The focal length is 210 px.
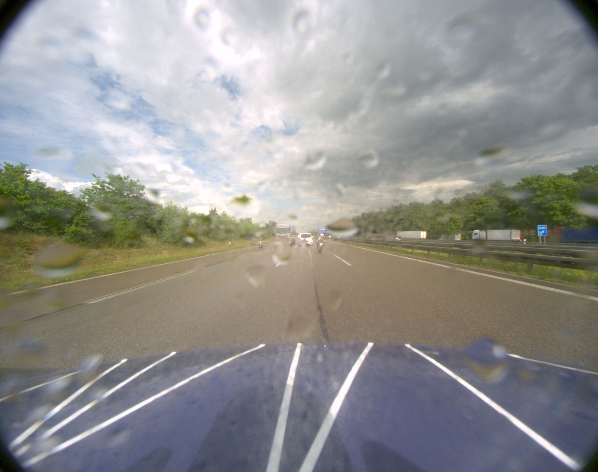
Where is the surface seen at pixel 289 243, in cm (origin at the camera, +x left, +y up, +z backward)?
(176, -91, -3409)

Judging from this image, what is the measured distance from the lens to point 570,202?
30.7 meters

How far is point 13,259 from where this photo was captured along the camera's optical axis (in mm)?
11717

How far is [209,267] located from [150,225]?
18.0 m

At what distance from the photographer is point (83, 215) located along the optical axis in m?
16.0

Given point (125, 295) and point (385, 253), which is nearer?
point (125, 295)

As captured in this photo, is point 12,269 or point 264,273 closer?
point 264,273

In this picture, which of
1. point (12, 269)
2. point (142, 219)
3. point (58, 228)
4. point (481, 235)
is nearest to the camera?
point (12, 269)

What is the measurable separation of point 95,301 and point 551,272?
14.2m

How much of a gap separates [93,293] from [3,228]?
44.9 ft

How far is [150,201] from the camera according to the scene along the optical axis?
82.0 feet

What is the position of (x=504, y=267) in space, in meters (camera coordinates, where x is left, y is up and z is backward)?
(-7.93, -1.12, -8.13)

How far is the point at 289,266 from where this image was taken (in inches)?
459

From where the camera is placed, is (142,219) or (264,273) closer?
(264,273)

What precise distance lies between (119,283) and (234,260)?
7.30 meters

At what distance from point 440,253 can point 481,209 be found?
40.2 m

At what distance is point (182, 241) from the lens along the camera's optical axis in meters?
27.2

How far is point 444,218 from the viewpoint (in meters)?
55.7

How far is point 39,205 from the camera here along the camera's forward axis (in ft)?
48.5

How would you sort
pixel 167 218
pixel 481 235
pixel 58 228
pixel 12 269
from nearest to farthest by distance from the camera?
pixel 12 269
pixel 58 228
pixel 167 218
pixel 481 235

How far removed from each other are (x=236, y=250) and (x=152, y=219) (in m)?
10.4

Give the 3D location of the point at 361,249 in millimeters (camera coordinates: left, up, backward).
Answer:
(-6326, -1174, -21673)

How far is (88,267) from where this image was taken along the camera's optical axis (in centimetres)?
1424
